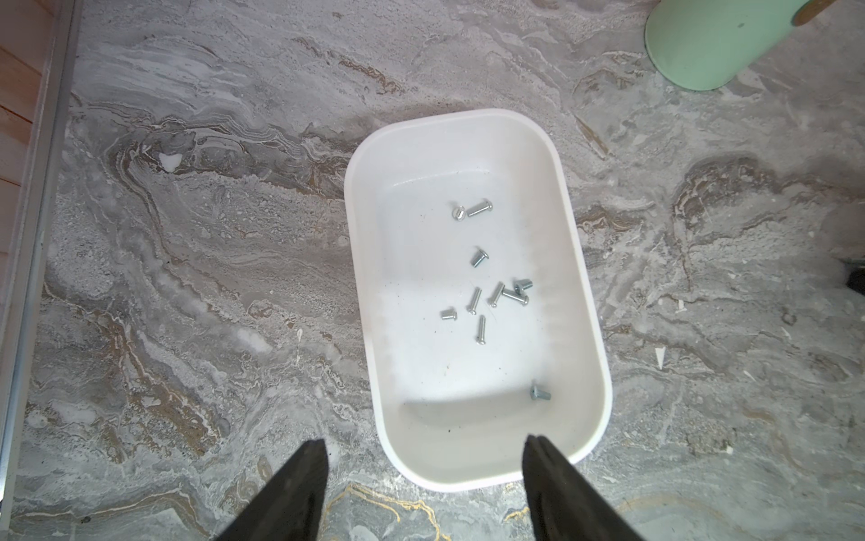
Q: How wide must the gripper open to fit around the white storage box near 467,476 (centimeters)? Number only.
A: 15.9
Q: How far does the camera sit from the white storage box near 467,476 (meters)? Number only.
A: 0.200
